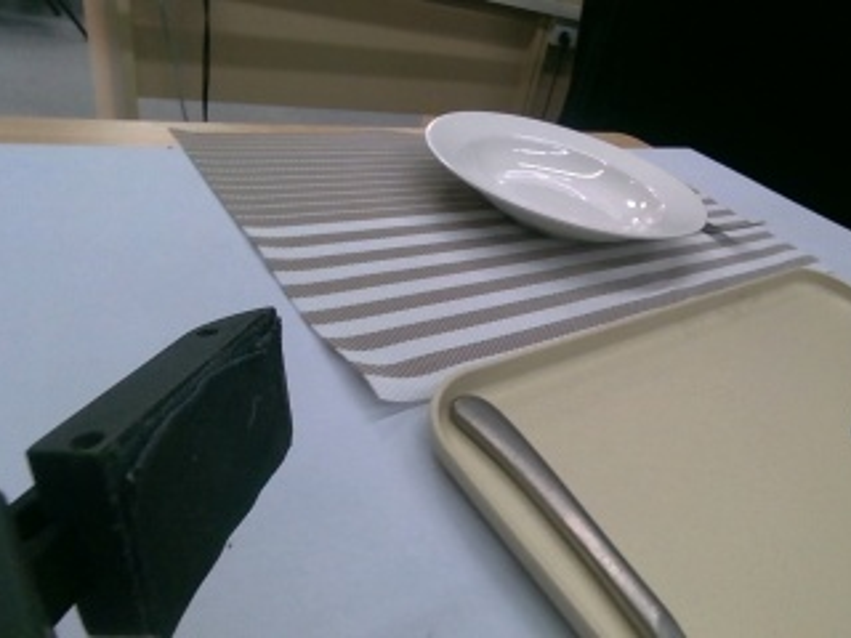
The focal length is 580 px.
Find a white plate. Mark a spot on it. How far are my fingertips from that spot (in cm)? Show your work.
Where the fingertips would meet: pixel (559, 357), depth ≈ 11.4 cm
White plate: pixel (570, 184), depth ≈ 48.3 cm
Forward = object depth − fingertip depth = 48.3 − 11.4 = 36.9 cm
Right of the fingertips ≈ 4.1 cm
Down from the fingertips ≈ -12.0 cm
Distance = √(forward² + right² + down²) = √(36.9² + 4.1² + (-12.0)²) = 39.0 cm
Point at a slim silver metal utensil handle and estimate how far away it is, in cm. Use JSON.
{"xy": [480, 421], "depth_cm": 22.2}
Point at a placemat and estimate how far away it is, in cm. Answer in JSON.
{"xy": [426, 285], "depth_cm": 30.8}
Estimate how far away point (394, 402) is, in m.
0.23
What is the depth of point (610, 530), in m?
0.20
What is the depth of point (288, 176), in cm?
37.5
